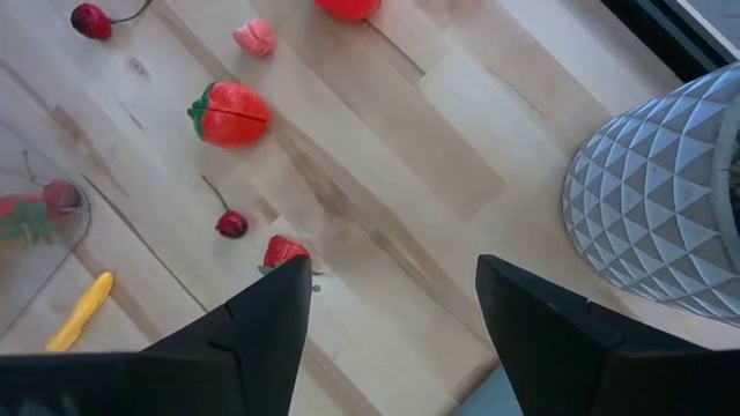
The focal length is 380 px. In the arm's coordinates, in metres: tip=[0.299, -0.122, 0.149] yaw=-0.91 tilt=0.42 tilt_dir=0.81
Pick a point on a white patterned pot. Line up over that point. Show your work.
White patterned pot: at (645, 194)
Where the gripper would land: (397, 246)
Offset right in the picture: about 0.116 m
Offset up in the picture: about 0.029 m
Picture right, in the arm's axes = (cos(yaw), sin(yaw)) = (cos(-0.91), sin(-0.91)) = (0.614, -0.790)
Picture up, in the arm's axes = (-sin(yaw), cos(yaw)) = (0.790, 0.614)
Move = offset right * picture right + offset up * picture up = 0.116 * (0.614, -0.790) + 0.029 * (0.790, 0.614) = (0.094, -0.074) m
Target = tip + move = (0.299, -0.122) + (0.094, -0.074) = (0.393, -0.196) m
Distance to move = sqrt(0.094^2 + (-0.074)^2) = 0.120 m
Lined up already (within 0.02 m)? 0.120 >= 0.02, so no
